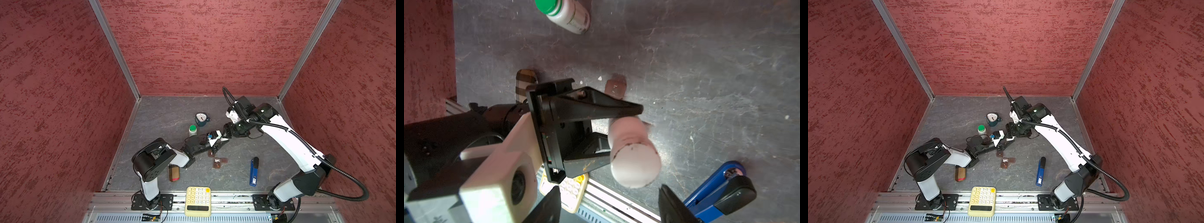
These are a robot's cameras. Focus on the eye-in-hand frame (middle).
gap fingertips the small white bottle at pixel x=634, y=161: 29 mm
